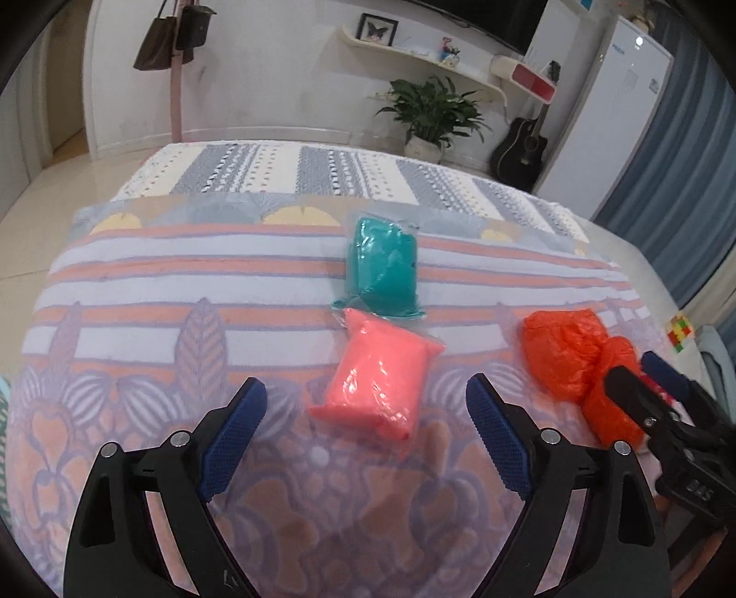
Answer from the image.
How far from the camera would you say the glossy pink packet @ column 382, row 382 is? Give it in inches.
~4.4 in
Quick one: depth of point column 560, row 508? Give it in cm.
~4.0 cm
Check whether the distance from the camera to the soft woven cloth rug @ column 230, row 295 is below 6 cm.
no
